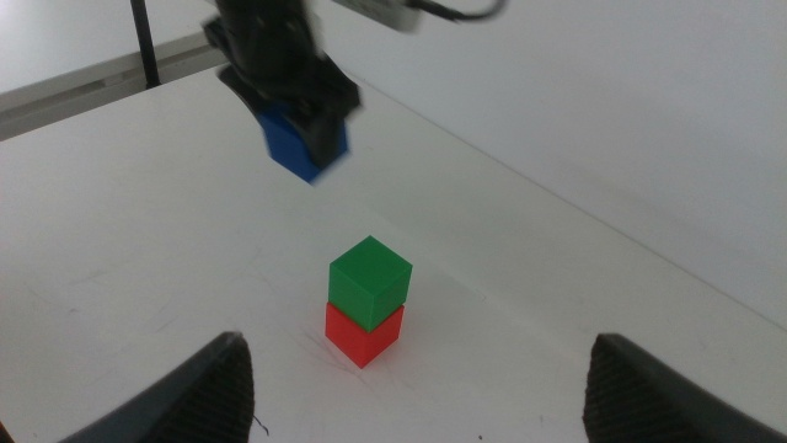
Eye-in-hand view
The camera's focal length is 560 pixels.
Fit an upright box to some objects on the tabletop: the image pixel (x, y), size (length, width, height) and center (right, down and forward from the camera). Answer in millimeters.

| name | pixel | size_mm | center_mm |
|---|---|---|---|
| red cube | [360, 346] | [69, 33, 52] | [-29, 109, 511] |

